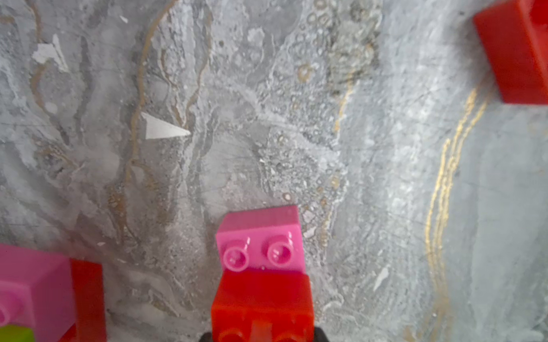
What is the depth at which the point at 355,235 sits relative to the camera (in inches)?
4.49

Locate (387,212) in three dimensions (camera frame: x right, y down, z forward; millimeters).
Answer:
(46, 16, 111)

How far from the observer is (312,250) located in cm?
11.7

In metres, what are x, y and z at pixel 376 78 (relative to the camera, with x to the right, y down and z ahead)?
(0.036, -0.030, 0.100)

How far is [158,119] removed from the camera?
106 mm

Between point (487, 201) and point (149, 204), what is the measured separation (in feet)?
0.451

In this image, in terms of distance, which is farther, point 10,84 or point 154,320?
point 154,320

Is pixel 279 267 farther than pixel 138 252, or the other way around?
pixel 138 252

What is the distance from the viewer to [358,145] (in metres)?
0.105

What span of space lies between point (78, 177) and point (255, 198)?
0.077 m

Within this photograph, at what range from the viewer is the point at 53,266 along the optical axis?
9.5 cm

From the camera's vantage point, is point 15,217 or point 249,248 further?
point 15,217

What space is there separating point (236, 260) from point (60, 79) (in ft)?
0.312

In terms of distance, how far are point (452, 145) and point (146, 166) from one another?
120 millimetres

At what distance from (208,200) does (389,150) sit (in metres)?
0.075

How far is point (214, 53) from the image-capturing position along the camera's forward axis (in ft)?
0.327

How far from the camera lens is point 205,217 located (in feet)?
0.377

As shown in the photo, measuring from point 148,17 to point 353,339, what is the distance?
0.506 feet

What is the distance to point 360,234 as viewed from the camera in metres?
0.114

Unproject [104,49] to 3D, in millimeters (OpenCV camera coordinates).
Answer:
(-63, -42, 101)

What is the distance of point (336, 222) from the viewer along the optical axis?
0.371 feet
